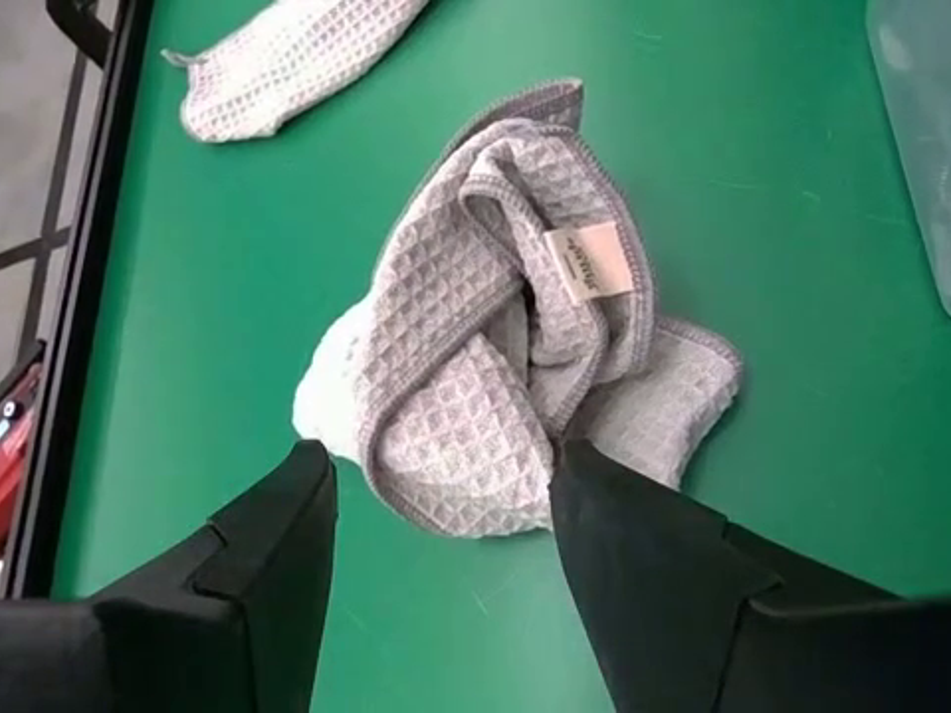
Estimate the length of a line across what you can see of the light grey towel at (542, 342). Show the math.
Actual span: about 12.1 cm
Opposite edges: (424, 526), (626, 214)
Apparent span = sqrt((626 - 424)^2 + (526 - 214)^2) = 372 px
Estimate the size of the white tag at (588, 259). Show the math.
Actual span: about 2.3 cm
Opposite edges: (580, 229), (599, 295)
Apparent span = sqrt((599 - 580)^2 + (295 - 229)^2) = 69 px
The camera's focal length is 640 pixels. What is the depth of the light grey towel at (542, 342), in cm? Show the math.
Depth = focal length * actual span / apparent span = 640 * 12.1 / 372 = 20.8 cm
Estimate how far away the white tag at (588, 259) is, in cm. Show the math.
Depth = focal length * actual span / apparent span = 640 * 2.3 / 69 = 21.3 cm
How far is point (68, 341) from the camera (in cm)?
39.8
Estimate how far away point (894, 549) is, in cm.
19.9
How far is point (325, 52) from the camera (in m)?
0.39
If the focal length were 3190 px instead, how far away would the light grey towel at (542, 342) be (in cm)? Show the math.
Depth = focal length * actual span / apparent span = 3190 * 12.1 / 372 = 103.8 cm
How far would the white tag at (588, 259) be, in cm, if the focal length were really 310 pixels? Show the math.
Depth = focal length * actual span / apparent span = 310 * 2.3 / 69 = 10.3 cm
